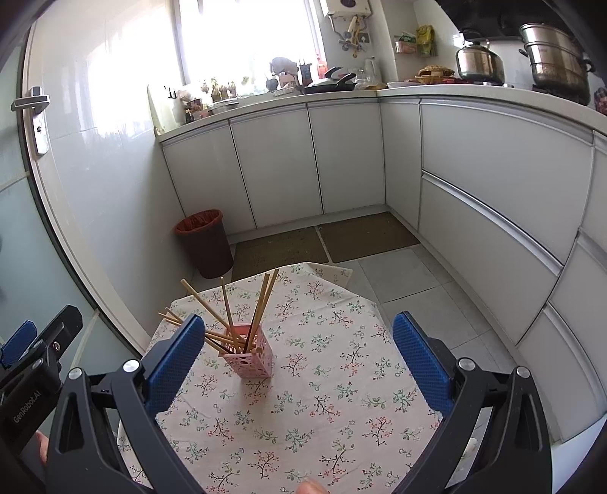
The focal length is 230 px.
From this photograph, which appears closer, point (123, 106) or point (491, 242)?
point (491, 242)

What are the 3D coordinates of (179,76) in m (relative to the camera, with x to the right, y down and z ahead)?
(-0.918, -1.328, 1.231)

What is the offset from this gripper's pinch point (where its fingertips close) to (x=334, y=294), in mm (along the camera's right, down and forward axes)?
(87, 74, 459)

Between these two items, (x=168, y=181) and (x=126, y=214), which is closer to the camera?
(x=126, y=214)

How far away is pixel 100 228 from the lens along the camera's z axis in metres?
0.549

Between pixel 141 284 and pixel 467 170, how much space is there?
1.242m

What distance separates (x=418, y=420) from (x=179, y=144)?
1.417 meters

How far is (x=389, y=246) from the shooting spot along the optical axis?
1.152 meters

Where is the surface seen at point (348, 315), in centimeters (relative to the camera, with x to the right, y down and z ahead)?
(11.5, 15.2, 53.0)

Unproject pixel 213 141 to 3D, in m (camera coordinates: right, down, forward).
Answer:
(-0.449, -0.566, 1.060)

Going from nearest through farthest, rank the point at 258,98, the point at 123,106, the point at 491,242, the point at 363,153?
the point at 491,242 → the point at 123,106 → the point at 363,153 → the point at 258,98

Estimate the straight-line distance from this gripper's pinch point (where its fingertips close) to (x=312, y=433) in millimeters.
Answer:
337

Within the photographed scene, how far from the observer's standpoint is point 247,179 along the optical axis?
1203mm

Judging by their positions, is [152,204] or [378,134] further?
[378,134]

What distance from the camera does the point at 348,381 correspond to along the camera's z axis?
0.392 m

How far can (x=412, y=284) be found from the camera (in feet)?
2.976

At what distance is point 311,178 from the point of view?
1248 mm

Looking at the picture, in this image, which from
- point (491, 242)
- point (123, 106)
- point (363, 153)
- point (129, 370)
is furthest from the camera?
point (363, 153)

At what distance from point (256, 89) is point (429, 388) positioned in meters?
1.878

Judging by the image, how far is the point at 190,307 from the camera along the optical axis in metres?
0.626

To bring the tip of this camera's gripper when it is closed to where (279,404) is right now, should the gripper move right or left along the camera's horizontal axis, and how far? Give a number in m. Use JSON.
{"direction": "left", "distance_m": 0.039}

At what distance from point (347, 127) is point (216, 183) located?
774 mm

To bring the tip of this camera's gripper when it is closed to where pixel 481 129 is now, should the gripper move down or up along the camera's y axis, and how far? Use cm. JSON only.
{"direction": "up", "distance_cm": 39.9}

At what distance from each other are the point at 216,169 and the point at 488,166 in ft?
3.996

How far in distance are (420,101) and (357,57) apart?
102.2 centimetres

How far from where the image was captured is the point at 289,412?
35.7 centimetres

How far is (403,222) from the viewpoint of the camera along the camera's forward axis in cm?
126.2
